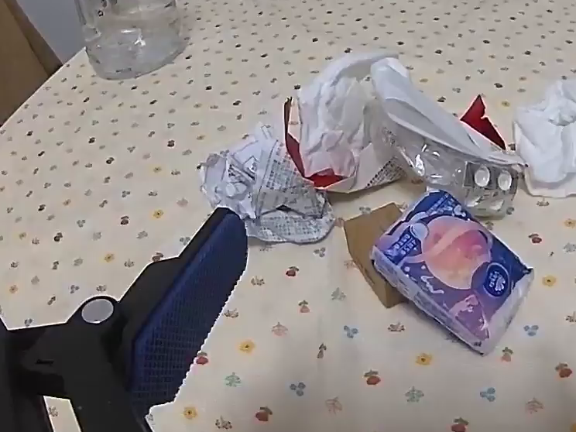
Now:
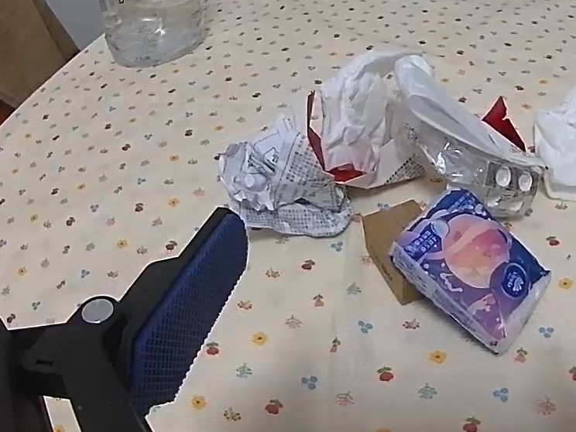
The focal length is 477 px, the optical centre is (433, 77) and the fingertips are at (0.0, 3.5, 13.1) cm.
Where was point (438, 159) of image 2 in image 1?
[417, 161]
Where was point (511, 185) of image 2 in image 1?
[490, 184]
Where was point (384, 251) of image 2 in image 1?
[366, 255]
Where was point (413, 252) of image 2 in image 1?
[392, 255]
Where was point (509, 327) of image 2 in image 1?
[493, 327]
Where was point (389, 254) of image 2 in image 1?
[370, 258]
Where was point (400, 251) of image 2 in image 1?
[380, 255]
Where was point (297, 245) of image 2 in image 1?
[281, 252]
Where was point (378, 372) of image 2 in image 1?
[365, 376]
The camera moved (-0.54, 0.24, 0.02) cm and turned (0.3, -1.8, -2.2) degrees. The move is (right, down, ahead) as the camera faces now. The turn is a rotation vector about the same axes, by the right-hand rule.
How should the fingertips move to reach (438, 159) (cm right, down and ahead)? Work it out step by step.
In image 1: (417, 161)
Lens distortion: small
Corrected for the turn = (417, 161) rotated by (-0.3, 1.8, 2.2) degrees = (429, 163)
Shift in x = 429 - 438 = -9 px, too small to triangulate
Depth by eye ≈ 26.5 cm
Right of the camera = (x - centre x) × depth / focal length = (438 - 433) × 26.5 / 477 = 0.3 cm
Down from the camera = (y - centre y) × depth / focal length = (159 - 77) × 26.5 / 477 = 4.6 cm
From the fingertips = (right, down, depth) - fingertips = (0.3, 4.6, 26.5) - (0.0, 3.5, 13.1) = (0.3, 1.1, 13.4) cm
Would the fingertips close on that exact spot? no
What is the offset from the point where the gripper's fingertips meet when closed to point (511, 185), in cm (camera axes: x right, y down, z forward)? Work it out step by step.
In image 1: (490, 184)
Lens distortion: small
Corrected for the turn = (490, 184) rotated by (-0.3, 1.8, 2.2) degrees = (501, 189)
Shift in x = 501 - 511 = -10 px
Pixels from centre = 501 - 433 = 68 px
Depth = (focal length × move right - pixels from centre × move ahead) / shift = (477 × (-0.54) - 68 × 0.02) / (-10) = (-257.58 - 1.36) / (-10) = -258.94 / (-10) = 25.9 cm
Right of the camera ≈ 4.4 cm
Down from the camera ≈ 6.0 cm
From the fingertips = (right, down, depth) - fingertips = (4.4, 6.0, 25.9) - (0.0, 3.5, 13.1) = (4.4, 2.5, 12.8) cm
Would the fingertips close on that exact spot? no
